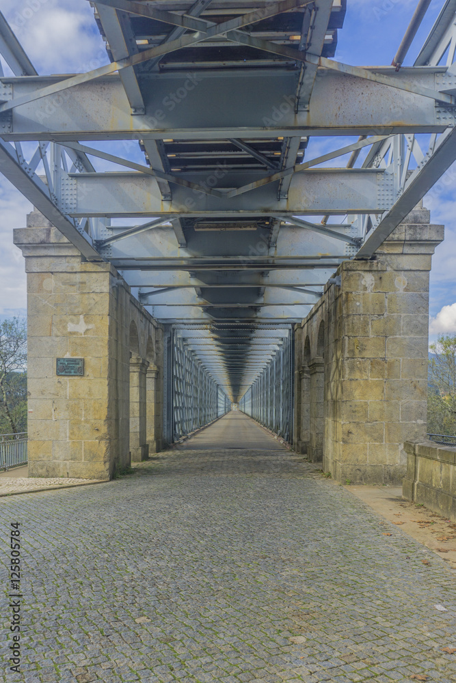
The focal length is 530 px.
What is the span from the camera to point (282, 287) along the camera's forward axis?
581 inches

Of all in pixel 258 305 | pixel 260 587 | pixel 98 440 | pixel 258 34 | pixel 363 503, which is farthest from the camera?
pixel 258 305

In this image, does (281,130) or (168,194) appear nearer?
(281,130)

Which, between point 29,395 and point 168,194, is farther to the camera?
point 29,395

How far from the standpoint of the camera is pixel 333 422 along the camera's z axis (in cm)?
1159

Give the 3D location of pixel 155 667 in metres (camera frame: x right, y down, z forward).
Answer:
(-0.45, 2.04, 3.30)

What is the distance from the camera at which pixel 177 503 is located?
348 inches

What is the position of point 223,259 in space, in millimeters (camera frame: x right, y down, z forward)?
(-107, -1847, 11859)

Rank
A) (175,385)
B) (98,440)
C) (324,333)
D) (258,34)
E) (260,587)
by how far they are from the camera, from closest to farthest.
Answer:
(260,587) < (258,34) < (98,440) < (324,333) < (175,385)

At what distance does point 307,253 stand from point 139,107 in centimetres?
621

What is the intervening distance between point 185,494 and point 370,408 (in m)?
4.08

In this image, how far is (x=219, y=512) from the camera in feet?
26.4

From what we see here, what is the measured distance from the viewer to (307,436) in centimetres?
1909

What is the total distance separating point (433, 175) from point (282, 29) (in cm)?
278

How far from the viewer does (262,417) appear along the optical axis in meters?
46.2

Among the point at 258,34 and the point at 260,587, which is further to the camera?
the point at 258,34

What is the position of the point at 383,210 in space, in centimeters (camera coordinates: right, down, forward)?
(257, -217, 873)

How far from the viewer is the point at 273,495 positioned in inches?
378

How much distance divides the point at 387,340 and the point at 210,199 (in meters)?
4.66

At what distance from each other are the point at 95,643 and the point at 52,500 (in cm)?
579

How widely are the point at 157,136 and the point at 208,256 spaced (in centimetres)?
542

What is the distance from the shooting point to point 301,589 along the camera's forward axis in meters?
4.69

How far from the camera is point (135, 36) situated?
579 centimetres
